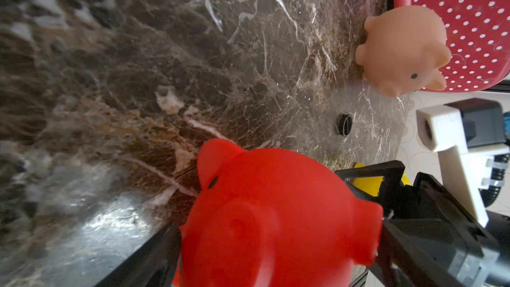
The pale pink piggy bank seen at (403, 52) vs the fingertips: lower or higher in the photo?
higher
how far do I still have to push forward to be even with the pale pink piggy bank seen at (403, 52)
about 20.0 centimeters
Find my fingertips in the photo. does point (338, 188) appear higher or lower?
higher
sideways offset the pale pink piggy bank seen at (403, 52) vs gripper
16.2 centimeters to the right
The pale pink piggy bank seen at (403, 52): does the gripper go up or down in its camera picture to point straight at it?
up
